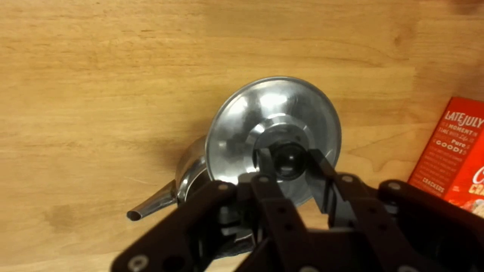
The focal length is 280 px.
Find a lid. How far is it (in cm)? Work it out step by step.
Location: (280, 110)
Endpoints: (207, 139), (337, 115)
Apparent span = √((337 - 207)² + (139 - 115)²) = 132 px
Actual span ≈ 8.9 cm
Depth = focal length × actual span / apparent span = 280 × 8.9 / 132 = 18.9 cm
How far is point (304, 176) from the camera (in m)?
0.18
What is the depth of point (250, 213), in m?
0.12
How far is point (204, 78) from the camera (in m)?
0.30
